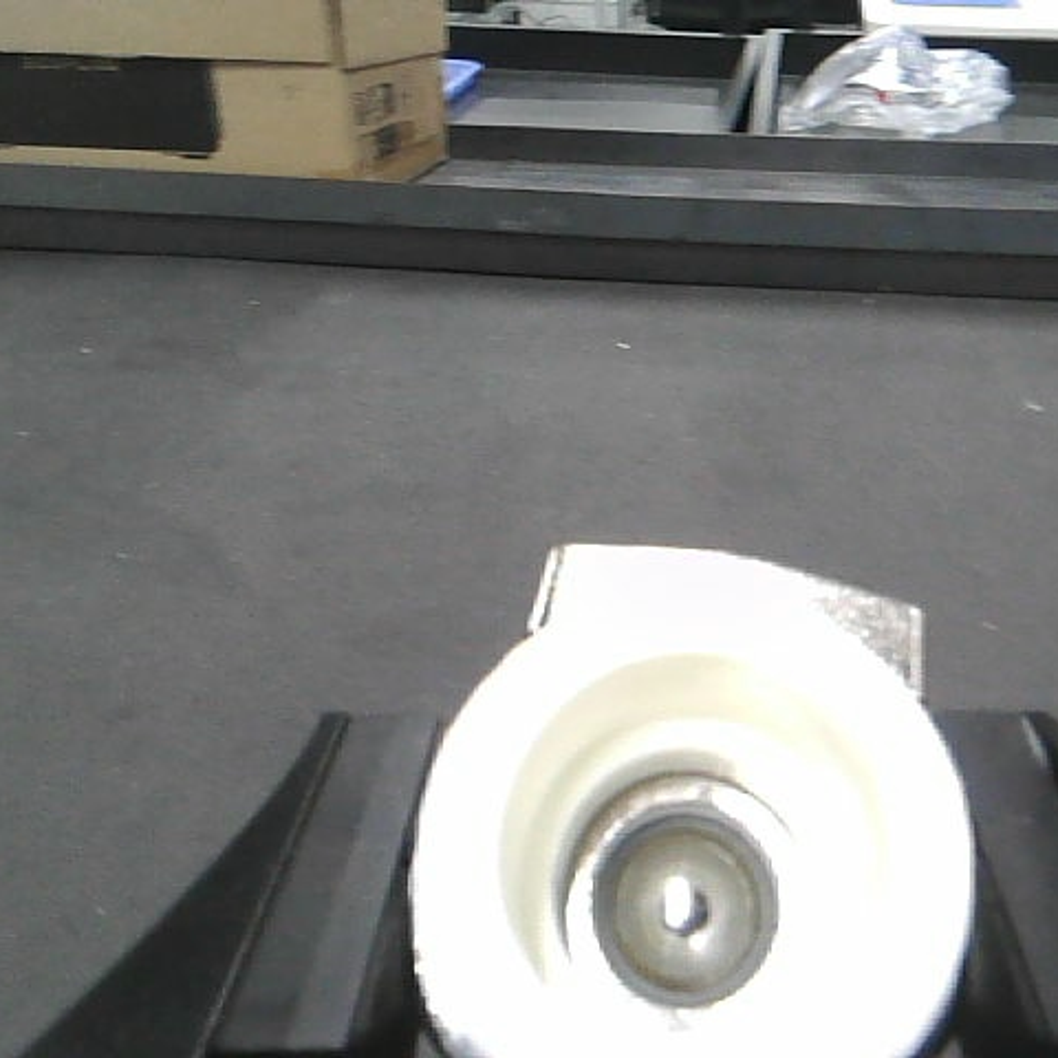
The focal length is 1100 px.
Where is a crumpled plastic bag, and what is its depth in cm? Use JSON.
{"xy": [893, 84], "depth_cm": 160.1}
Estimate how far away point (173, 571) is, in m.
0.65
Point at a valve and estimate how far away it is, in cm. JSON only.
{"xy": [688, 847], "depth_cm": 10.3}
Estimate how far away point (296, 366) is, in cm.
85.4
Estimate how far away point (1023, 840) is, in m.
0.11
